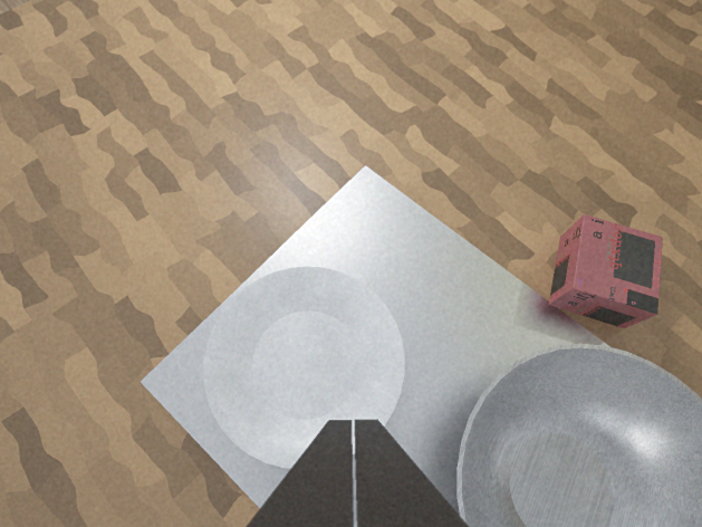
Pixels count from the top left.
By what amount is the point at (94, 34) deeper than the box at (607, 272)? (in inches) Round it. 6 inches
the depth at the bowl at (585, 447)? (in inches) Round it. 13 inches
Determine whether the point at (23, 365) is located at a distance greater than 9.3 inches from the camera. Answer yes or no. yes
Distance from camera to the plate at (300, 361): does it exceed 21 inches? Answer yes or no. no
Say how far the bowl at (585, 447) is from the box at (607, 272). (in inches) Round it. 5 inches
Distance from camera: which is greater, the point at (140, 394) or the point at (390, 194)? the point at (390, 194)
